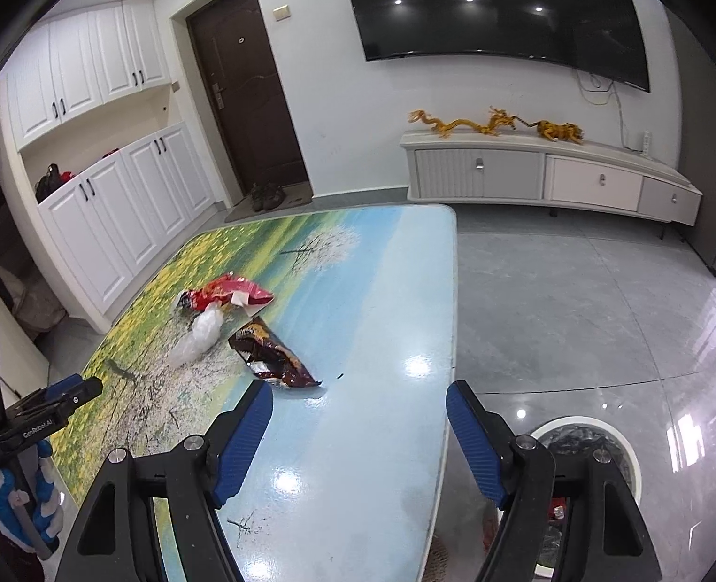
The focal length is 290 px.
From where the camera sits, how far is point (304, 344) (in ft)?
0.917

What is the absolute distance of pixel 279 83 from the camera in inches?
68.41

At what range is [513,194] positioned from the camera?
1118 mm

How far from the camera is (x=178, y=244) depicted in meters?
1.919

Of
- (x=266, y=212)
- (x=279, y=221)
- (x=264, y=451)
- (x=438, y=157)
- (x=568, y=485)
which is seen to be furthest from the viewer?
(x=266, y=212)

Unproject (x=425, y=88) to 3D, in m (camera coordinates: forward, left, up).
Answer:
(1.130, -0.324, 0.995)

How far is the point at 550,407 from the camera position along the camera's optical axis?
56.5 cm

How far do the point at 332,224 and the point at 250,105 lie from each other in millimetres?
2179

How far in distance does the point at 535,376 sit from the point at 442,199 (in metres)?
0.871

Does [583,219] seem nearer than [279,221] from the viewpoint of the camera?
No

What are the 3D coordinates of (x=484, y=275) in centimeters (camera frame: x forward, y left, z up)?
(98.4, -45.9, 6.0)

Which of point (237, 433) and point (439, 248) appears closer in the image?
point (237, 433)

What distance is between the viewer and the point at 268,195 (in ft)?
6.446

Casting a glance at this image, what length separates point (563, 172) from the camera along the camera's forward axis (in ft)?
3.194

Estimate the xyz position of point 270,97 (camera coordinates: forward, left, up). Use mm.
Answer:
(1831, 686, 1537)

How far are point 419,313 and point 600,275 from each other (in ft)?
3.548

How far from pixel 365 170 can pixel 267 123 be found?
3.727ft

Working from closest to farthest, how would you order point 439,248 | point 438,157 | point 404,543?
point 404,543
point 439,248
point 438,157

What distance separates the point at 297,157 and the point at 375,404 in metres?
2.320

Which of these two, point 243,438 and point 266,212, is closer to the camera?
point 243,438

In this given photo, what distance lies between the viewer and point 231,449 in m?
0.068

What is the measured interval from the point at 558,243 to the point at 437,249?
42.03 inches

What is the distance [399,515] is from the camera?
0.144 metres
